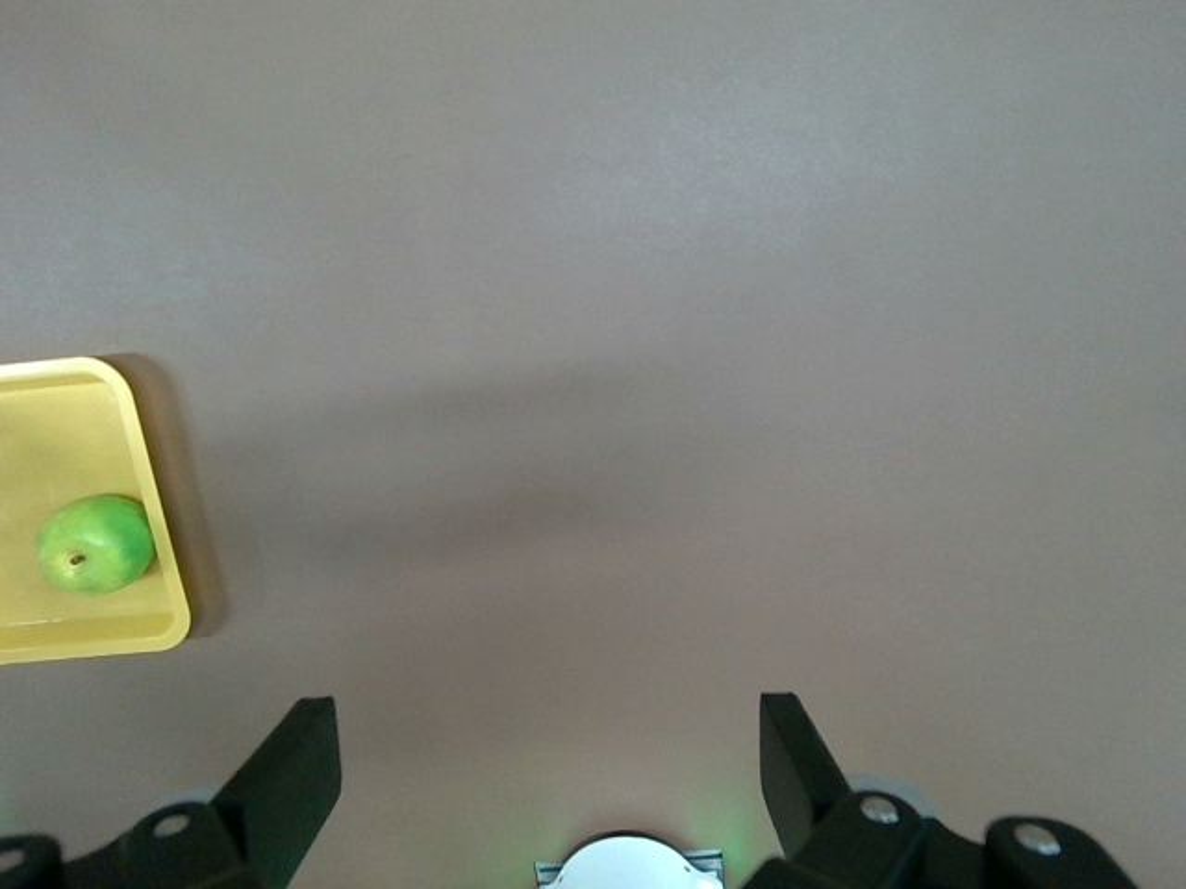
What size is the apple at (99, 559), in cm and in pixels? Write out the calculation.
True size ≈ 7.9 cm
Edge pixels: (80, 501), (110, 592)
Apparent size = √((110 − 80)² + (592 − 501)²) = 96 px
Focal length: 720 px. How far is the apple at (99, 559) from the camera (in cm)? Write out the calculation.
Depth = focal length × true size / apparent size = 720 × 7.9 / 96 = 59.2 cm
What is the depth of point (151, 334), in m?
0.593
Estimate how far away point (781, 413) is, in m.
0.586
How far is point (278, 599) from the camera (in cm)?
65.2
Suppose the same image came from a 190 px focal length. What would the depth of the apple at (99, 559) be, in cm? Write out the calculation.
Depth = focal length × true size / apparent size = 190 × 7.9 / 96 = 15.6 cm
